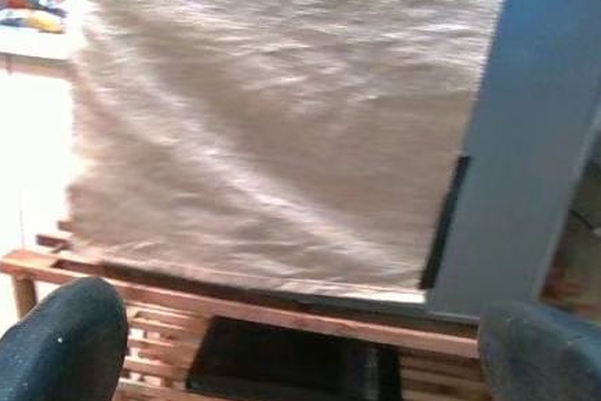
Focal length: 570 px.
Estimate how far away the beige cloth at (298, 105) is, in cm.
43.1
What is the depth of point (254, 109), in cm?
42.9
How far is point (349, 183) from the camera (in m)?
0.449
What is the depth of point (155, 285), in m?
0.539
